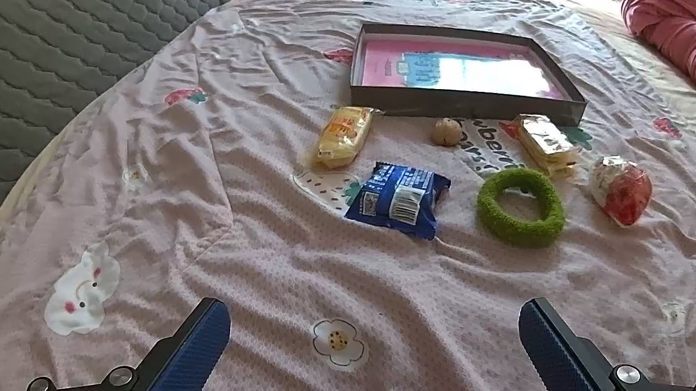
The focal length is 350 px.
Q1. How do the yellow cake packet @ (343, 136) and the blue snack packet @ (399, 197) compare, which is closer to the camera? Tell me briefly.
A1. The blue snack packet.

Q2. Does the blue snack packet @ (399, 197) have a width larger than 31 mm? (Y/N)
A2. Y

